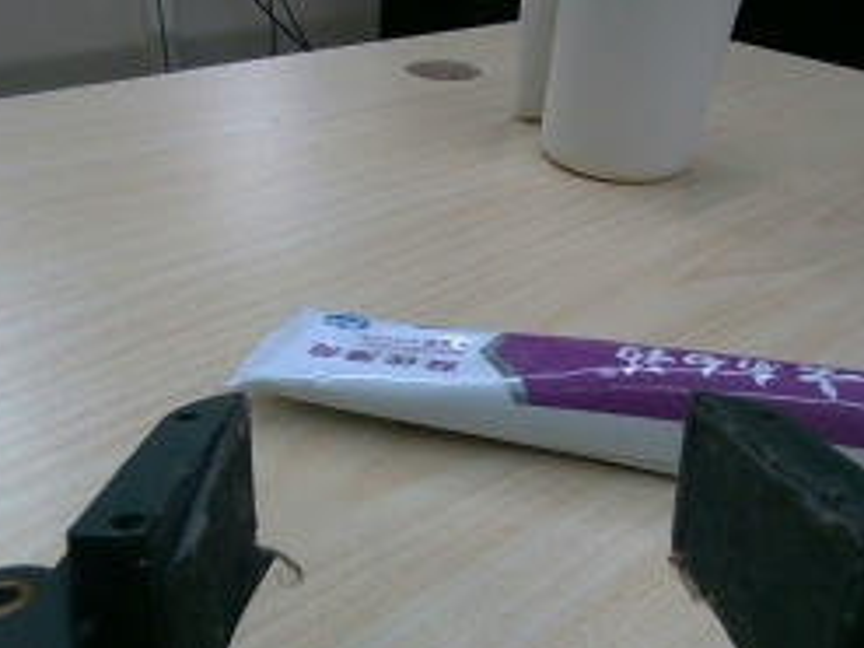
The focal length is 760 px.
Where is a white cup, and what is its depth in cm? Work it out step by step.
Position in the image: (645, 19)
Edges: (550, 58), (713, 79)
Apparent span = sqrt((713 - 550)^2 + (79 - 58)^2) = 164 px
Physical span ≈ 6.7 cm
Distance = focal length * physical span / apparent span = 760 * 6.7 / 164 = 31.0 cm
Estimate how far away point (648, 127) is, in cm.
31.6
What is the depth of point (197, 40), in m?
1.55
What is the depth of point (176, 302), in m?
0.24
